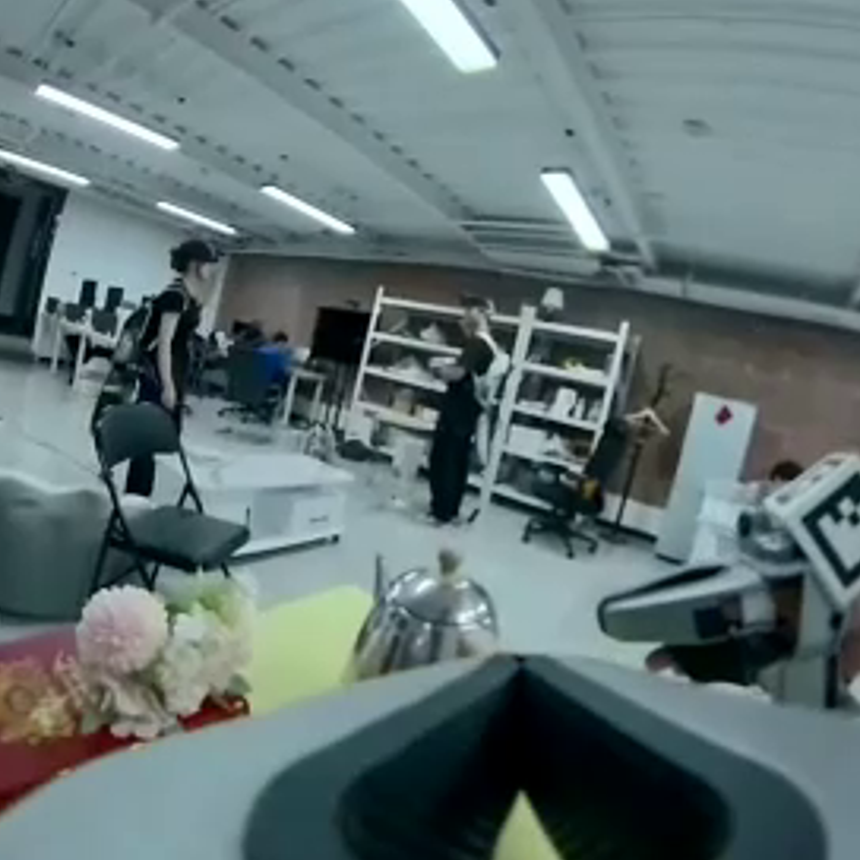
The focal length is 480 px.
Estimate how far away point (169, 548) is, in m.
1.28
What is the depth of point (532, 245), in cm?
450.3
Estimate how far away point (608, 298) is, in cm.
470.8
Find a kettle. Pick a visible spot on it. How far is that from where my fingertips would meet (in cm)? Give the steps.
Where the fingertips would meet: pixel (536, 643), depth: about 11.0 cm
Kettle: pixel (428, 618), depth: about 36.6 cm
Ahead = object depth - fingertip depth = 36.6 - 11.0 = 25.6 cm
Right of the fingertips: about -6.9 cm
Down from the fingertips: about 10.4 cm
Straight-line distance = sqrt(ahead^2 + right^2 + down^2) = sqrt(25.6^2 + (-6.9)^2 + 10.4^2) = 28.5 cm
